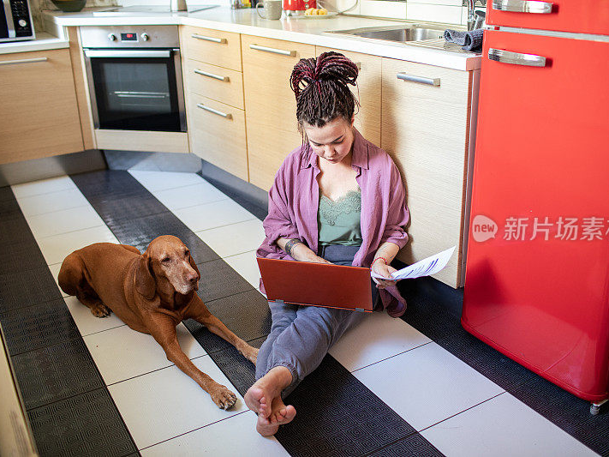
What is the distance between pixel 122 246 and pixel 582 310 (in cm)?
152

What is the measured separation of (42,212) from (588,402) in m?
2.66

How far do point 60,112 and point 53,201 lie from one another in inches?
22.9

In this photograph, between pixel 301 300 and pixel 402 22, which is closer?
pixel 301 300

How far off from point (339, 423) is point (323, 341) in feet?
0.88

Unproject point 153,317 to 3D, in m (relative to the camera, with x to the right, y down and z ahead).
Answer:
(-0.47, 0.28, 1.92)

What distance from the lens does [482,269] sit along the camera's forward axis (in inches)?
72.1

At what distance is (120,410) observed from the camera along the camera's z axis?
1712 mm

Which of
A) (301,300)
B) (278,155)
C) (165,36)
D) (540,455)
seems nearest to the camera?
(540,455)

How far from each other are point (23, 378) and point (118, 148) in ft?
6.79

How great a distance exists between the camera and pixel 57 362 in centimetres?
194

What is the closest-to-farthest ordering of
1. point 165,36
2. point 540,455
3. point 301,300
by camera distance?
point 540,455, point 301,300, point 165,36

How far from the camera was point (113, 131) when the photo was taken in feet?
12.0

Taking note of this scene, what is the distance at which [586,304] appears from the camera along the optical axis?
5.08 feet

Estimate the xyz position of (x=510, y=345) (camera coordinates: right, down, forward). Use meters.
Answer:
(0.62, 0.35, 1.82)

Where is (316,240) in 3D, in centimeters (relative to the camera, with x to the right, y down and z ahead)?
(4, 4, 209)

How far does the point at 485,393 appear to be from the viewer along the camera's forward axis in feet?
5.65

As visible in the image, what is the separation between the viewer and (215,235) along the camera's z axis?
284 cm

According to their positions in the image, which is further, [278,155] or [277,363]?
[278,155]

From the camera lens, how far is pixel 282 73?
2593mm

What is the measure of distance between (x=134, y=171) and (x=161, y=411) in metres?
2.34

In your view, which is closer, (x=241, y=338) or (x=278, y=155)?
(x=241, y=338)

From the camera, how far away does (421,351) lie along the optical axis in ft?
6.33
